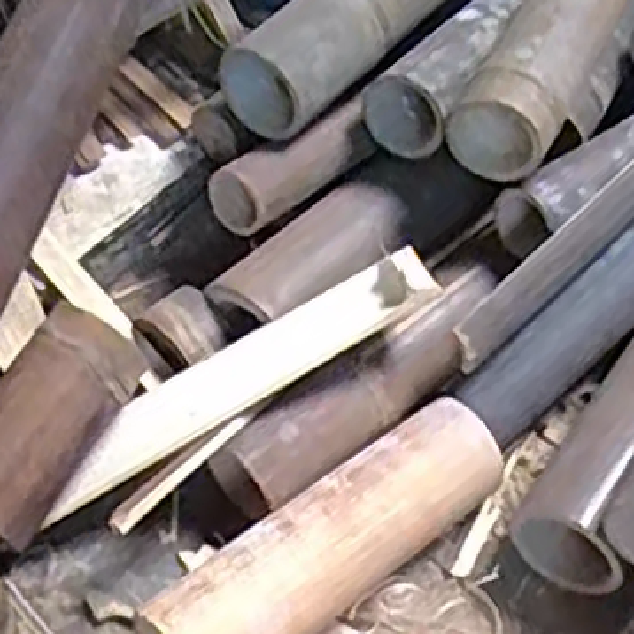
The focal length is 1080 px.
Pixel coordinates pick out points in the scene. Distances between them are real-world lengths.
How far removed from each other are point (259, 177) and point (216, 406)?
0.541 ft

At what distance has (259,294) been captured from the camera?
730 millimetres

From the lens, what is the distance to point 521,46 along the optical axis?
0.718 m

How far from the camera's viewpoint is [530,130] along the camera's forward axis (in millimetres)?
715

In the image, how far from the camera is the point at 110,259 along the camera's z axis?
2.634ft

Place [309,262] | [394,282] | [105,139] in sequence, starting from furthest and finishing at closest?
[105,139] > [309,262] > [394,282]

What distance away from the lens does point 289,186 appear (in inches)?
29.41

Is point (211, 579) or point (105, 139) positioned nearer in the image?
point (211, 579)

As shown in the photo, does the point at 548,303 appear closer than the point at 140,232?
Yes

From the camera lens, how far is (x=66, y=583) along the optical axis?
2.217ft

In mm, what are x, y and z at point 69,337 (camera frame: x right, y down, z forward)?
(-146, 12, 643)

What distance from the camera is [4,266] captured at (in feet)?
2.137

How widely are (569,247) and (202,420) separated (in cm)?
26.9

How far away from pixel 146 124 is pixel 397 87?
20.1 centimetres

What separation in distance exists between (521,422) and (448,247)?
0.458ft

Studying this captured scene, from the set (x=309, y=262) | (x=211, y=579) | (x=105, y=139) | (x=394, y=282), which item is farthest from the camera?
(x=105, y=139)

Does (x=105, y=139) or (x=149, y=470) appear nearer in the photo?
(x=149, y=470)

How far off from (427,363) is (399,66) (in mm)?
212

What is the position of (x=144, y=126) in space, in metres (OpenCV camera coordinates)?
(-0.133, -0.146, 0.834)

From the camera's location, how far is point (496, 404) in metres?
0.728

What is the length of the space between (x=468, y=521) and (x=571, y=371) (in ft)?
0.416

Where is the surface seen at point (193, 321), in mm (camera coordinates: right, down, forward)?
(-82, 3, 722)

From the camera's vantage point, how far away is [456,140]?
74.4 centimetres
